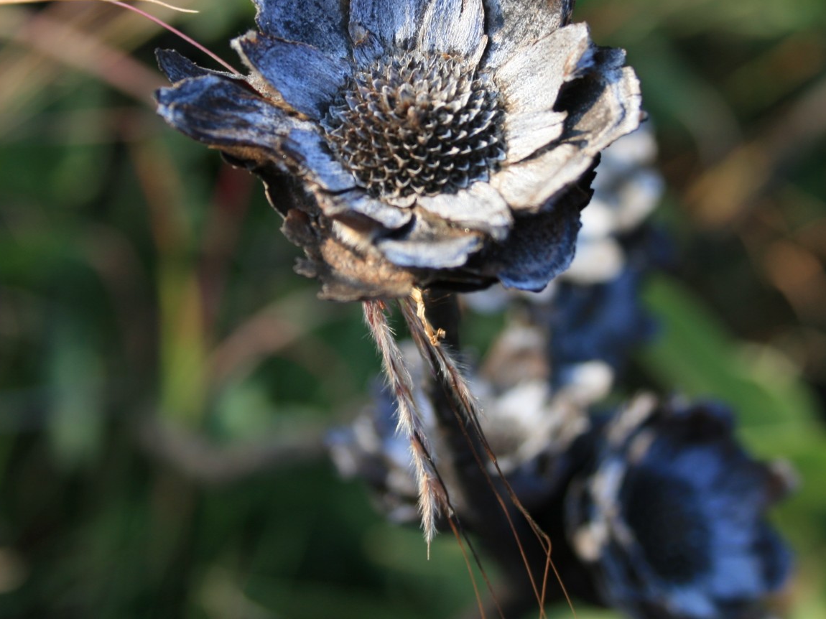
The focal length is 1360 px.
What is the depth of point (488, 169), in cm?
11.2
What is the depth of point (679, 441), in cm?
13.7
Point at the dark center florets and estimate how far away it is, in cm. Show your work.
Pixel: (416, 126)
Edge pixels: (324, 128), (503, 125)
Span in the image = sqrt((503 - 324)^2 + (128 - 125)^2) = 179 px
Physical span ≈ 1.5 cm
Depth = focal length * physical span / span in the image = 1360 * 1.5 / 179 = 11.4 cm
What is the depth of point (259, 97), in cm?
10.9
